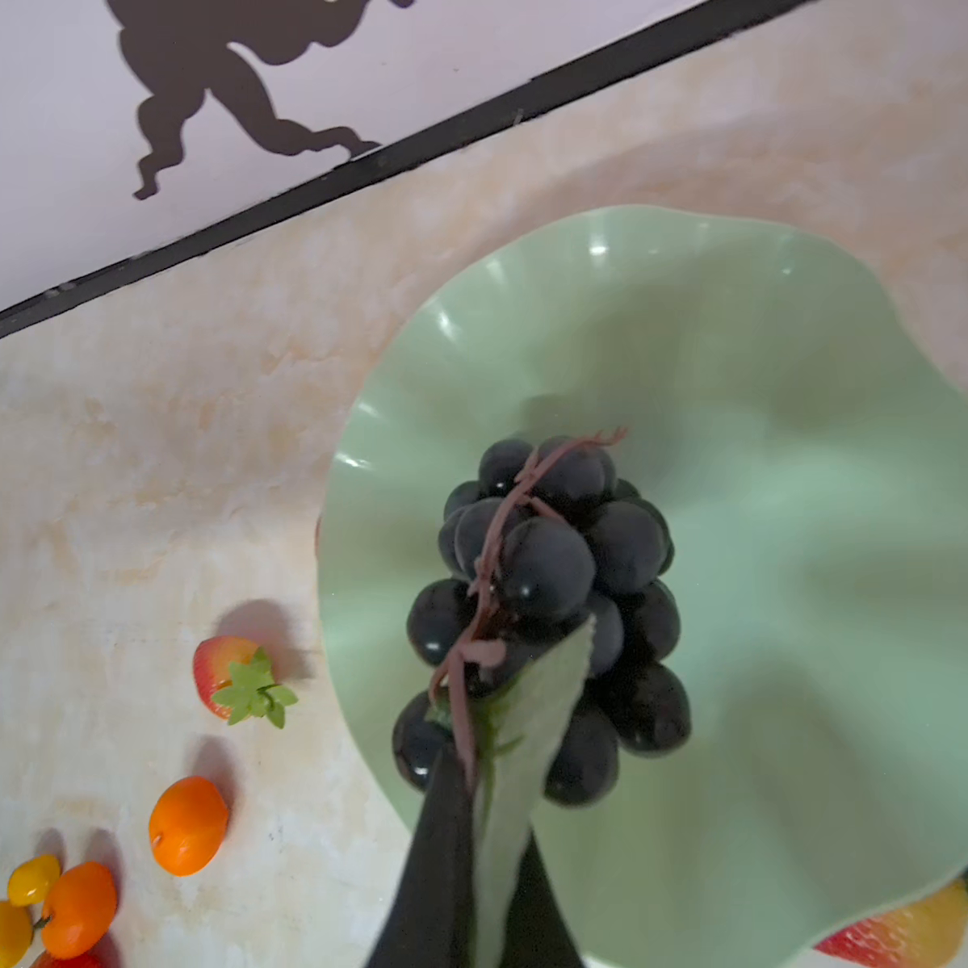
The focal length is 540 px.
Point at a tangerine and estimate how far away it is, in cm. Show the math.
Position in the image: (189, 819)
Edges: (153, 809), (221, 842)
Apparent size = sqrt((221 - 153)^2 + (842 - 809)^2) = 76 px
Real size ≈ 3.9 cm
Distance = focal length * real size / apparent size = 540 * 3.9 / 76 = 27.7 cm
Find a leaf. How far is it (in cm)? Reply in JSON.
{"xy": [522, 721], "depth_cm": 8.4}
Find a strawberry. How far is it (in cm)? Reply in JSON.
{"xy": [915, 936], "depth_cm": 15.5}
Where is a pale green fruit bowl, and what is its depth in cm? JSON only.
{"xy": [840, 489], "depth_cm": 17.9}
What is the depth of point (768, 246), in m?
0.172
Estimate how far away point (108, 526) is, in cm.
39.8
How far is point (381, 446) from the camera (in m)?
0.234
